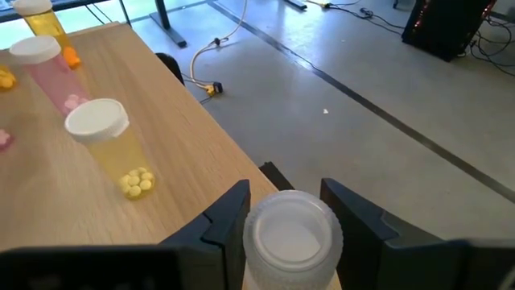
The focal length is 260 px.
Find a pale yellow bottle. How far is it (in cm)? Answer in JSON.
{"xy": [97, 123], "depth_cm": 12.2}
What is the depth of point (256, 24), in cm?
255.1
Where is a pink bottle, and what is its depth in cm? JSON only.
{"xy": [35, 51], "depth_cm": 16.7}
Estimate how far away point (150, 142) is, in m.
0.198
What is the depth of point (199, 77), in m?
1.961
